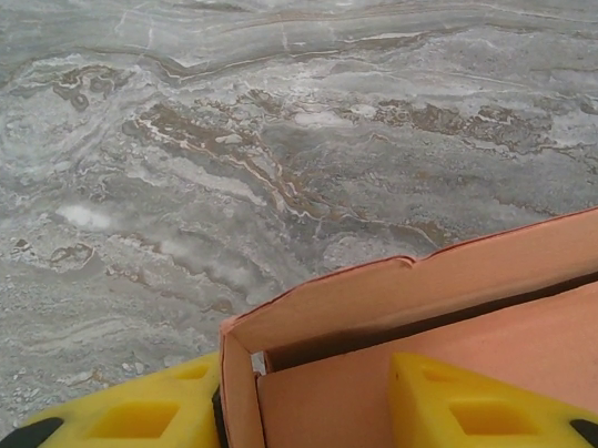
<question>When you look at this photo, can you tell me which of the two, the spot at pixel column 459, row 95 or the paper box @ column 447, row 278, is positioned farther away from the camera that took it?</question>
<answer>the spot at pixel column 459, row 95</answer>
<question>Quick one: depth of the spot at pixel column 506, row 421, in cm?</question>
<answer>6.9cm</answer>
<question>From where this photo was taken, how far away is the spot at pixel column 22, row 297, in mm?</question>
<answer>219mm</answer>
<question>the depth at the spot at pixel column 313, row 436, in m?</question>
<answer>0.087m</answer>
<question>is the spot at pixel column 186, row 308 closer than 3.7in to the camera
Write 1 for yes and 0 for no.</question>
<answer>0</answer>
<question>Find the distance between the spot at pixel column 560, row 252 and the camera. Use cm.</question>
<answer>8.8cm</answer>
